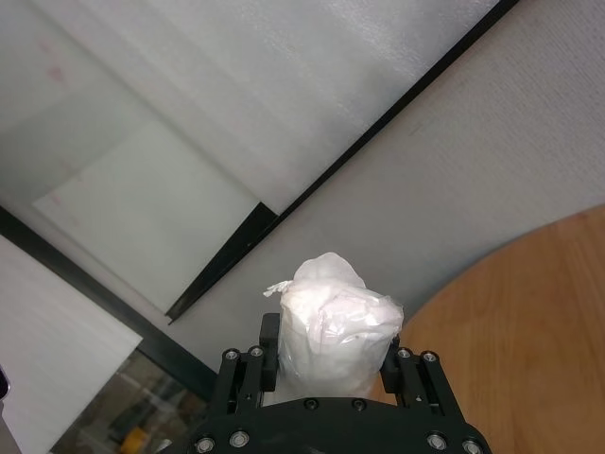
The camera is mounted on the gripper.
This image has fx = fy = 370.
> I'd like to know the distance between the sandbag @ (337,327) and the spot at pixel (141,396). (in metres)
I get 2.633 m.
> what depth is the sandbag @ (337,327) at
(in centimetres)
The depth is 13.2 cm.
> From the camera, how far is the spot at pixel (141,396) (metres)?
2.330 m, roughly.
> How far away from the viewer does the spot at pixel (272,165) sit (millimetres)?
The spot at pixel (272,165) sits about 621 mm away.
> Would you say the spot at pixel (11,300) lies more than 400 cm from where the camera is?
no
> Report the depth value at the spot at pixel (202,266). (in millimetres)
Approximately 1148 mm.
